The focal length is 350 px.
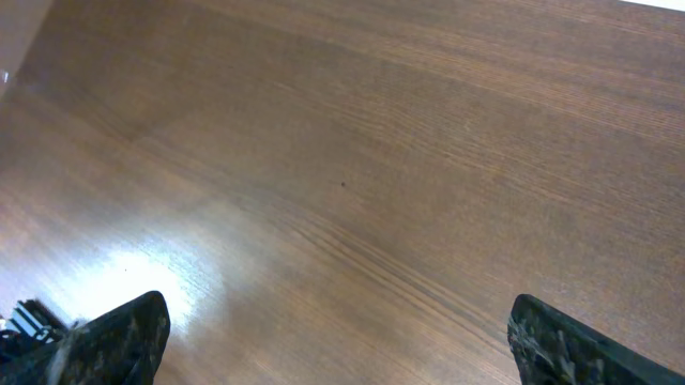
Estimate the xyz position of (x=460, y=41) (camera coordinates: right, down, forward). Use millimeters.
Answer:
(157, -194, 448)

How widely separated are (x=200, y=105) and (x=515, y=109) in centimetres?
46.6

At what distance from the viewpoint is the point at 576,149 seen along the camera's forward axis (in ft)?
1.260

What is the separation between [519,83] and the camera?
1.363 ft

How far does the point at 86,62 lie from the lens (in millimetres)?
682

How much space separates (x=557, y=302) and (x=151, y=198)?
583 mm

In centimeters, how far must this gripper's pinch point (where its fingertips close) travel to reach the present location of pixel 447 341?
34.7

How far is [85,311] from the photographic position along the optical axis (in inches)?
22.30

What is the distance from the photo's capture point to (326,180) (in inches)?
18.60

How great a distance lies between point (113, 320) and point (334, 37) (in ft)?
1.657

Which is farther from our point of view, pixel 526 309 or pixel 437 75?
pixel 437 75

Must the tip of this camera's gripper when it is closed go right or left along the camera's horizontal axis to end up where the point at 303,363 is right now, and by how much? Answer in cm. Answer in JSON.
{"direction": "left", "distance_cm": 4.6}

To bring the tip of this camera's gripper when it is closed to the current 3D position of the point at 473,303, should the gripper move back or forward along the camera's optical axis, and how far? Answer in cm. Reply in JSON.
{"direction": "forward", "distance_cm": 29.4}

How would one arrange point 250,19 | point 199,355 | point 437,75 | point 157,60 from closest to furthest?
point 437,75, point 199,355, point 250,19, point 157,60

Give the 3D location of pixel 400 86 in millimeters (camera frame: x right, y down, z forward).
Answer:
(81, -140, 463)

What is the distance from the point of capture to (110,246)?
1.884 ft

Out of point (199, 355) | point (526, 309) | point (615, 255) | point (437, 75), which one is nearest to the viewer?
point (526, 309)

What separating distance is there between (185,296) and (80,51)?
1.827 ft

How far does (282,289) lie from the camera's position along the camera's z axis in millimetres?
464

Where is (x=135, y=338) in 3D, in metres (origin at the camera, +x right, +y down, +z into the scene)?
(-0.048, 0.034, 0.080)

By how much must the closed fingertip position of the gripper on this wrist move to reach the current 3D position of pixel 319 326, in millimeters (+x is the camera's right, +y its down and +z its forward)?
(-26, 137, 345)

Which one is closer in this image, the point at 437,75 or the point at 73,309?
the point at 437,75

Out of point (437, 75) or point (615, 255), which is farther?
point (437, 75)

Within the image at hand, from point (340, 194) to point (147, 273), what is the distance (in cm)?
33.6

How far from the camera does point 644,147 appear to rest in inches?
14.33

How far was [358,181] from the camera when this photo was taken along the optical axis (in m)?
0.458

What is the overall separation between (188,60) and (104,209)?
29.4 cm
